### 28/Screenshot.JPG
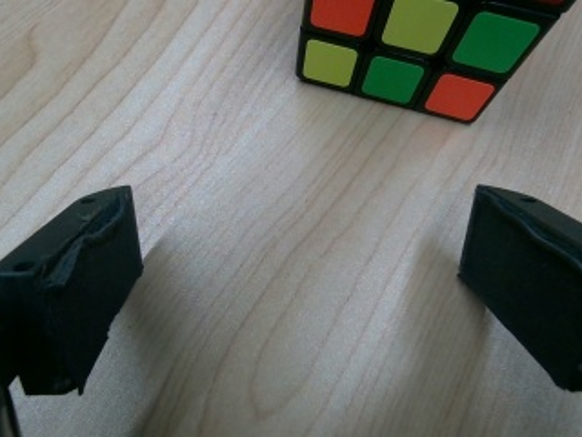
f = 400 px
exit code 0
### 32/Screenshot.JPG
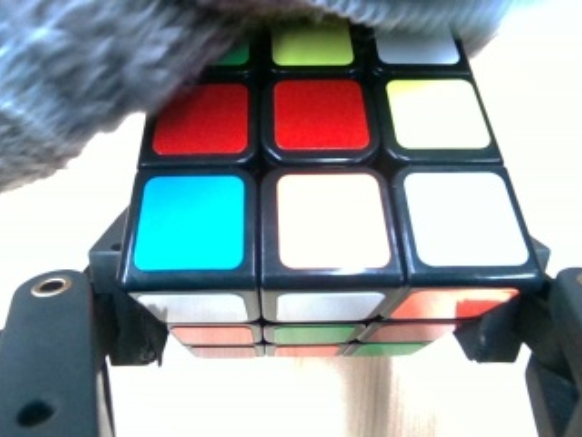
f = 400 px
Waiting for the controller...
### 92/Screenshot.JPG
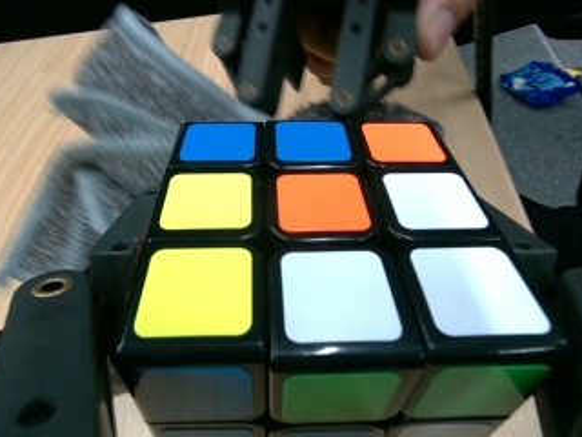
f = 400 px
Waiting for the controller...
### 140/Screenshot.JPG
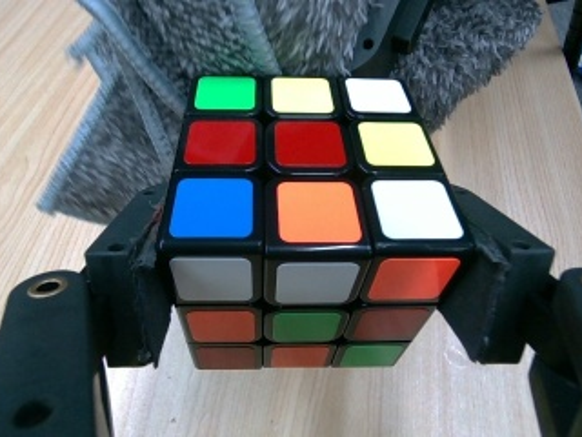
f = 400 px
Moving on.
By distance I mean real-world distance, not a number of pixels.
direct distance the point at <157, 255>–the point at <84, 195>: 8.0 centimetres
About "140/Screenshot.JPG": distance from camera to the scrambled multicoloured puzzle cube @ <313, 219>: 7.8 centimetres
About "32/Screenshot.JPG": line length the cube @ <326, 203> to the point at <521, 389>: 10.3 centimetres
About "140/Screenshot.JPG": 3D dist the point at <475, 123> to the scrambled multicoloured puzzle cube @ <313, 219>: 20.8 centimetres
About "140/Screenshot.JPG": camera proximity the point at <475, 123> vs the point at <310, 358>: The point at <310, 358>
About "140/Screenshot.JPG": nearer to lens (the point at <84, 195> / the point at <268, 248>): The point at <268, 248>
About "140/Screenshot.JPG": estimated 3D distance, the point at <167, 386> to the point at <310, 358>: 10.0 centimetres
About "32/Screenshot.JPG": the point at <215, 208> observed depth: 6.9 centimetres
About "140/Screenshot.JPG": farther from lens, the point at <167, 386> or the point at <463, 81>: The point at <167, 386>
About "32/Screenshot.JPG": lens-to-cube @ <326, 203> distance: 7.0 centimetres
